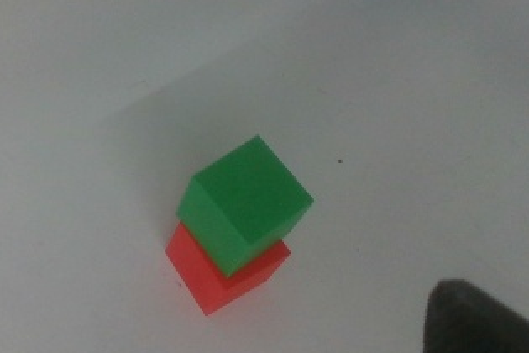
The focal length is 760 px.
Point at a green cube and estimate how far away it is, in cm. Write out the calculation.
Pixel: (247, 200)
Edges: (197, 238), (286, 169)
Size in pixels = √((286 - 197)² + (238 - 169)²) = 113 px
Real size ≈ 6.4 cm
Depth = focal length × real size / size in pixels = 760 × 6.4 / 113 = 43.0 cm
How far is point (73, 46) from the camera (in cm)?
59.0
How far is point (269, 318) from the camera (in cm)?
48.9
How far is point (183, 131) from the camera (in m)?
0.561
